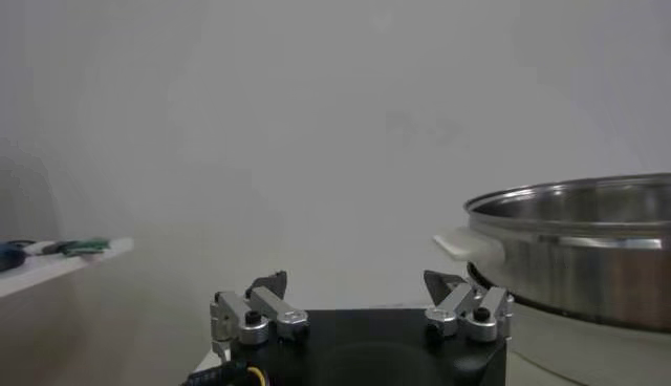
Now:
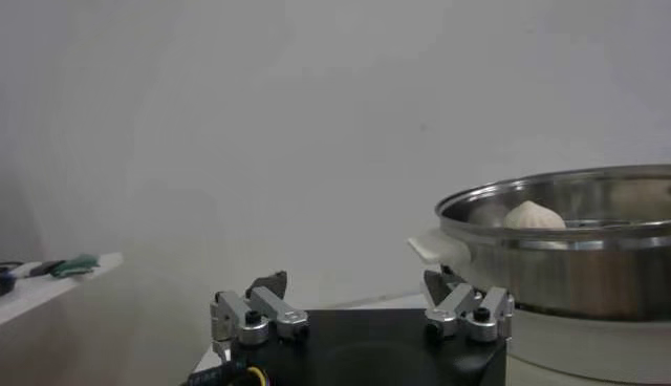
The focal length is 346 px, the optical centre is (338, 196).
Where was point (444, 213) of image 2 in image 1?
[475, 210]
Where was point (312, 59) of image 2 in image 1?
[340, 53]
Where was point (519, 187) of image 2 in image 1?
[558, 191]
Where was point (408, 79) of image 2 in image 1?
[437, 78]
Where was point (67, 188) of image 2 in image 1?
[87, 171]
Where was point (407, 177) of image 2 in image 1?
[431, 180]
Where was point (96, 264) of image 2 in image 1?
[108, 246]
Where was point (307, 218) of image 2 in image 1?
[324, 217]
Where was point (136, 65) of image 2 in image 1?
[164, 53]
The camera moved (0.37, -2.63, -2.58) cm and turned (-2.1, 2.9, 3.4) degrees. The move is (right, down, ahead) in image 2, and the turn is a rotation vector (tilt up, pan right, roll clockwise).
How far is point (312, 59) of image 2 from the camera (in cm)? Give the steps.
In image 1: (340, 53)
Lens distortion: small
Corrected for the turn = (340, 53) rotated by (2.1, -2.9, -3.4) degrees = (313, 38)
Shift in y = 38 - 59 = -21 px
Pixels from centre = 38 - 196 = -158 px
Depth = (focal length * move down - pixels from centre * move ahead) / shift = (346 * (-2.63) - (-158) * (-2.58)) / (-21) = (-909.98 - 407.64) / (-21) = -1317.62 / (-21) = 62.7 cm
